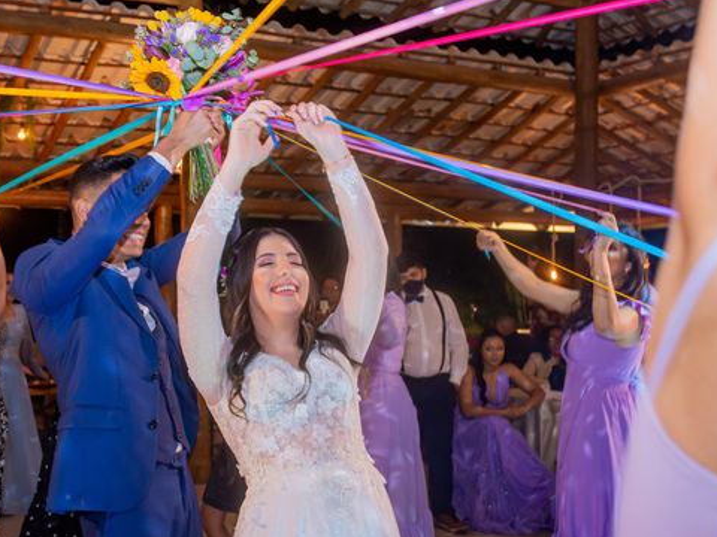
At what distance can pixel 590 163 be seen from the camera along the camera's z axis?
10.3 meters

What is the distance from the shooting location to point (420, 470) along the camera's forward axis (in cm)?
507

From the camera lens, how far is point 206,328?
237 cm

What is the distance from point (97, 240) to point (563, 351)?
94.9 inches

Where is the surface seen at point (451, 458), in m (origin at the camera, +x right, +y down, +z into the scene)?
(0.65, 1.32, 7.07)

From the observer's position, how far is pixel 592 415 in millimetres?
3980

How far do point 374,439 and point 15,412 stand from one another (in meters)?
2.82

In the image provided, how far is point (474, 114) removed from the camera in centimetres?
1373

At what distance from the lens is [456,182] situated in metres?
15.3

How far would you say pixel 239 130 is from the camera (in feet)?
7.62

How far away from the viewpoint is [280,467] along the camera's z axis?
2.33 m

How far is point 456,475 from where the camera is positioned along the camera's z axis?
7011mm

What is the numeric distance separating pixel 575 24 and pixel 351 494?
9383 mm

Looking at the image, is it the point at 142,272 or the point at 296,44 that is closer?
the point at 142,272

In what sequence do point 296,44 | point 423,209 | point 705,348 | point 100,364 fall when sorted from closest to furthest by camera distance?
point 705,348, point 100,364, point 296,44, point 423,209

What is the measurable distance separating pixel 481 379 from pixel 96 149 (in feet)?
22.3

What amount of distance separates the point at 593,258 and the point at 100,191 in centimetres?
181

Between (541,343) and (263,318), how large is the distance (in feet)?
19.3

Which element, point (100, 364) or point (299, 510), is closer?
point (299, 510)

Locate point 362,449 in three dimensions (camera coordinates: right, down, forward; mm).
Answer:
(9, 435, 2436)

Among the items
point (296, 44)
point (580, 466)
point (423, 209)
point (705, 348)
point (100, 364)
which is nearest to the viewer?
point (705, 348)

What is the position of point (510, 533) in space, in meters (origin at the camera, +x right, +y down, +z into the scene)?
(0.98, 1.71, 6.56)

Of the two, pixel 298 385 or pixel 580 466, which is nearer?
pixel 298 385
